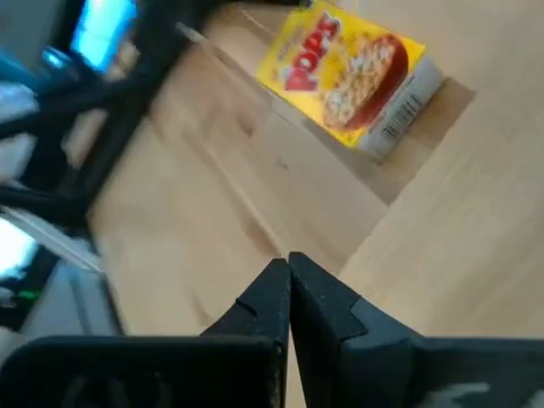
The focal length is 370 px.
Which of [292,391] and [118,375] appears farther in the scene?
[292,391]

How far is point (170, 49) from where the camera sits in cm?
44.2

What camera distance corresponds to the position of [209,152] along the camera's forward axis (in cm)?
38.6

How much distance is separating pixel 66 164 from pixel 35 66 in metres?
0.215

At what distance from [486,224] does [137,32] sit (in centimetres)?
47.1

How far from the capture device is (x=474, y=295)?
0.583 feet

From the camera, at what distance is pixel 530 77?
179mm

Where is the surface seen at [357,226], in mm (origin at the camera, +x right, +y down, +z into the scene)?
(60, 16, 265)

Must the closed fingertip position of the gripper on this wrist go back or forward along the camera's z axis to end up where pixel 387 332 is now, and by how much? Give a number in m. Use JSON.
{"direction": "back", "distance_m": 0.048}

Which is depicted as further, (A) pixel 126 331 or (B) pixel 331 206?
(A) pixel 126 331

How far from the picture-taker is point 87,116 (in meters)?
0.560

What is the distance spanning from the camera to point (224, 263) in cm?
34.4

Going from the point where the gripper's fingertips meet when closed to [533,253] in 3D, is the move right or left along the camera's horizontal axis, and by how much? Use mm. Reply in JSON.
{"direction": "right", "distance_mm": 110}

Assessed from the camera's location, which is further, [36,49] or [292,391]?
[36,49]

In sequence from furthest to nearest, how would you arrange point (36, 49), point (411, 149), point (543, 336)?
1. point (36, 49)
2. point (411, 149)
3. point (543, 336)

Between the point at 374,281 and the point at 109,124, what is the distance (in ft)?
1.423

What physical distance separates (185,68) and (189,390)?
45.3cm

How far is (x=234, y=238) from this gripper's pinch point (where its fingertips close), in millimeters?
236

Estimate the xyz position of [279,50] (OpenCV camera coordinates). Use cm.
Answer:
(0.5, -11.9, 28.5)

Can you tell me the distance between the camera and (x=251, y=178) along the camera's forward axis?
0.341 metres

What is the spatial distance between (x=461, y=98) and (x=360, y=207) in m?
0.094

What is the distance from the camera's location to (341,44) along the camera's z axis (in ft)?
0.818

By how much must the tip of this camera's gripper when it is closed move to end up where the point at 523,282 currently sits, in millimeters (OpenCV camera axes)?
(106, 16, 58)

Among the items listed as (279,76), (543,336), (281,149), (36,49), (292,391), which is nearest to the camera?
(543,336)

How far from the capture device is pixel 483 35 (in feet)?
0.771

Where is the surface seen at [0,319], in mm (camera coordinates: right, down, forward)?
(-458, 194, 591)

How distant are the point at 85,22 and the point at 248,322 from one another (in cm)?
75.5
